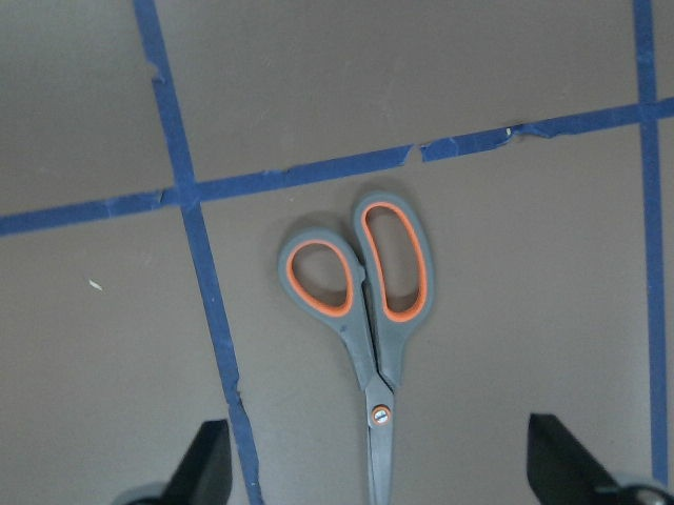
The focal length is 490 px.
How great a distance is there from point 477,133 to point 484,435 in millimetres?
170

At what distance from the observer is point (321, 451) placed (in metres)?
0.276

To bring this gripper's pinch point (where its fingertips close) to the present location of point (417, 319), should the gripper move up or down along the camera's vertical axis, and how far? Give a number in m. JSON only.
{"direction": "up", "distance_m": 0.023}

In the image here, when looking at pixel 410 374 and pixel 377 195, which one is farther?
pixel 410 374

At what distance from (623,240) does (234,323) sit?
0.703ft

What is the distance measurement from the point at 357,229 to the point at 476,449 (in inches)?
5.81

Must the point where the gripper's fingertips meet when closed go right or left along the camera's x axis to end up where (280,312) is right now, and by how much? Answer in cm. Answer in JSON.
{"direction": "left", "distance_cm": 4.3}

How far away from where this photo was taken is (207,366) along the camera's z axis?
26.2 cm

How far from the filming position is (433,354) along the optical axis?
0.270 m

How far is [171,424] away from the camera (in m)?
0.267

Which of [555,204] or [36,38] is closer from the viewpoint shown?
[36,38]

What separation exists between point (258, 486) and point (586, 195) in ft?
0.791

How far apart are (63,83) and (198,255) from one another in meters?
0.102

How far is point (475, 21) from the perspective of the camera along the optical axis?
0.238 meters

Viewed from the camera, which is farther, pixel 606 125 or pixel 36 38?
pixel 606 125

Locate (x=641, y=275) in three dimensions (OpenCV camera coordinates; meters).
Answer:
(0.167, 0.012, 0.270)

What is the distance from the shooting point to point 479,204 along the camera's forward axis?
25.5cm

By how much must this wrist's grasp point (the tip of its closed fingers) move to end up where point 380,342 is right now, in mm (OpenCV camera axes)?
(10, -10, 97)

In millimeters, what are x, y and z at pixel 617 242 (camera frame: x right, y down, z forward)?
(151, -5, 265)

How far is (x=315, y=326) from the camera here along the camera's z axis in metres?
0.262

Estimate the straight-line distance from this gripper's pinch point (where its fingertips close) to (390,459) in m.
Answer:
0.130

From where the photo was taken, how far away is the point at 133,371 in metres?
0.259

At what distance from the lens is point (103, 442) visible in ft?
0.872

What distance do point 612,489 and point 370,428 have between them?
175 millimetres

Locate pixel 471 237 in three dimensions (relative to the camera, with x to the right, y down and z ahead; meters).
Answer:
(0.070, -0.008, 0.258)
